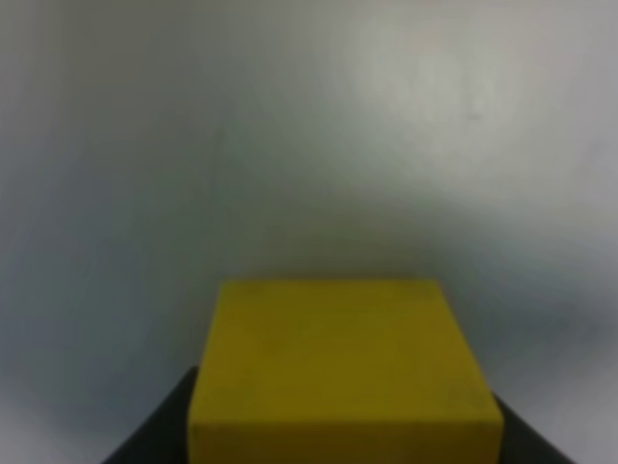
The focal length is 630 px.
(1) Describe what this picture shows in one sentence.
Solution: A yellow block-like object sits at the bottom centre, with dark parts on either side of it, in front of a blurry grey surface.
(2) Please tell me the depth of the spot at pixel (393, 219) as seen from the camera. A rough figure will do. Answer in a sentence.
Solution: Its depth is about 12 cm.
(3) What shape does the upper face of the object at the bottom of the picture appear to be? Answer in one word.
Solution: Trapezoid
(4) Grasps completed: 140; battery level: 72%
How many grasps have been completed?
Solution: 140 grasps have been completed.
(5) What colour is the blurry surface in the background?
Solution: The background surface is grey.
